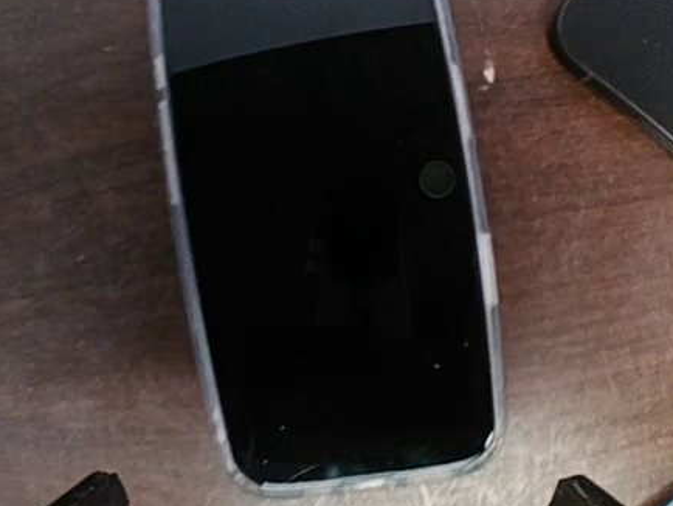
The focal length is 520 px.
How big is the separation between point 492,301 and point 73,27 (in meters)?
0.142

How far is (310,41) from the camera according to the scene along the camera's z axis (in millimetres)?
122

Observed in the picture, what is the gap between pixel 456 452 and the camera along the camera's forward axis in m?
0.127

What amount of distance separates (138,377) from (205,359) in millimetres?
26

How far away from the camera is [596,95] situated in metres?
0.128

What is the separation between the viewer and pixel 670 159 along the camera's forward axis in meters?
0.128

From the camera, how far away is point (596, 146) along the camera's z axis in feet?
0.423

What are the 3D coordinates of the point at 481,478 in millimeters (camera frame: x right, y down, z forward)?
(41, 64, 135)

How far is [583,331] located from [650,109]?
0.064m

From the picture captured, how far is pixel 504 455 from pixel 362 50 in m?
0.115

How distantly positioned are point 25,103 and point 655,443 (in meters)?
0.218

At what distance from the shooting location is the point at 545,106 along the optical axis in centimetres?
12.9

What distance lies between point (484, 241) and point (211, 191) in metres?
0.068

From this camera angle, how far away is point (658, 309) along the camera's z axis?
0.427 ft

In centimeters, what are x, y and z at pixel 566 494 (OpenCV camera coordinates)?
(4.5, 4.7, 8.8)

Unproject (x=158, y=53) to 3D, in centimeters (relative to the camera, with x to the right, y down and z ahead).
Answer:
(-4.6, -5.2, 12.3)

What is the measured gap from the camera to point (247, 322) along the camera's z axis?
0.417 ft

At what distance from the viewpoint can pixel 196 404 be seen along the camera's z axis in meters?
0.138
